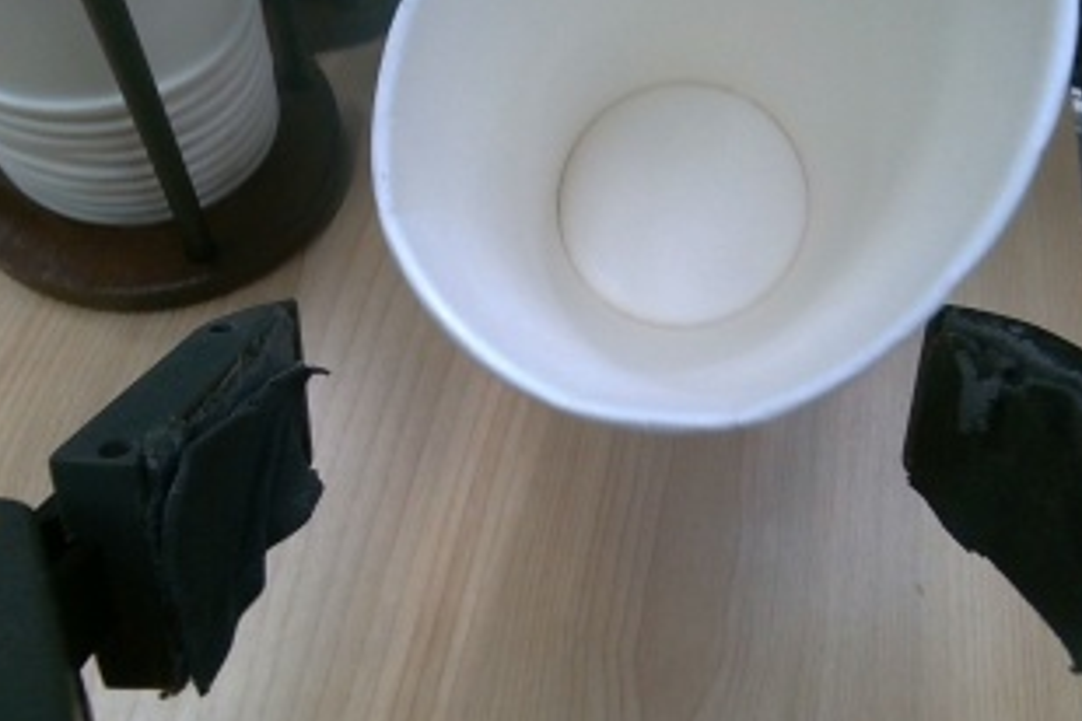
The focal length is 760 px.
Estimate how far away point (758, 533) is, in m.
0.203
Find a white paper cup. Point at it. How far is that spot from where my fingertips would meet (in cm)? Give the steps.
Where the fingertips would meet: at (596, 382), depth ≈ 11.4 cm
White paper cup: at (719, 176), depth ≈ 14.0 cm
Ahead = object depth − fingertip depth = 14.0 − 11.4 = 2.6 cm
Right of the fingertips ≈ 2.5 cm
Down from the fingertips ≈ -3.6 cm
Distance = √(ahead² + right² + down²) = √(2.6² + 2.5² + (-3.6)²) = 5.1 cm
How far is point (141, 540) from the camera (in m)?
0.064
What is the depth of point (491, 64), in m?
0.113
